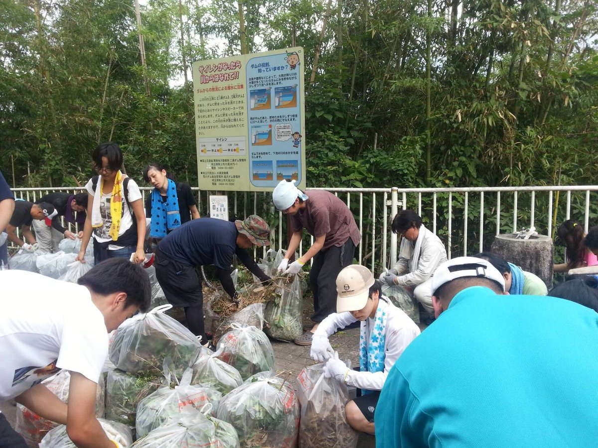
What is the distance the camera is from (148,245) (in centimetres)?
501

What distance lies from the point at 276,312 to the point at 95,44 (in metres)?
6.75

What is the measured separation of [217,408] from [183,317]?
2044 mm

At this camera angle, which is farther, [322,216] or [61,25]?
[61,25]

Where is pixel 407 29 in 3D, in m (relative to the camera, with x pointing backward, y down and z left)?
(-5.43, -2.50, -1.40)

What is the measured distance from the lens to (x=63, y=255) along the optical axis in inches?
183

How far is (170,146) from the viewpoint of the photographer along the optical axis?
596 cm

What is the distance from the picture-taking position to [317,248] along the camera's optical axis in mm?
3803

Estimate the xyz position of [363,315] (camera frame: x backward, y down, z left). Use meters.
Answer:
(-2.39, 0.52, -0.36)

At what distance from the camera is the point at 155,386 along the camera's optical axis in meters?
2.55

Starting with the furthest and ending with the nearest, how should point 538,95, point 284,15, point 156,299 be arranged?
point 284,15 → point 538,95 → point 156,299

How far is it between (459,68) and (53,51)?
6.57 meters

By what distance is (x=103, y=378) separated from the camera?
2.62 metres

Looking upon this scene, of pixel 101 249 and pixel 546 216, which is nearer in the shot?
pixel 101 249

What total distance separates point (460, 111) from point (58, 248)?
5.13 metres

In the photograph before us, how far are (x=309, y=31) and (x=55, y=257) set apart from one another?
14.6 feet

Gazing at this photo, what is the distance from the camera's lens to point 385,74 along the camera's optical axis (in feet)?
18.8

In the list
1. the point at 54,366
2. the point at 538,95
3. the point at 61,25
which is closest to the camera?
the point at 54,366

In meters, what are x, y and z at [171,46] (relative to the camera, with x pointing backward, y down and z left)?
(-11.99, -5.04, 3.62)

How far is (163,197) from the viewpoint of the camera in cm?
458

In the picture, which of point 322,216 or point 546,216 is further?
point 546,216

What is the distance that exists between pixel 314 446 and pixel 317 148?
3.80 metres

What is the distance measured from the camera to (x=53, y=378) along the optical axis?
2.48 m
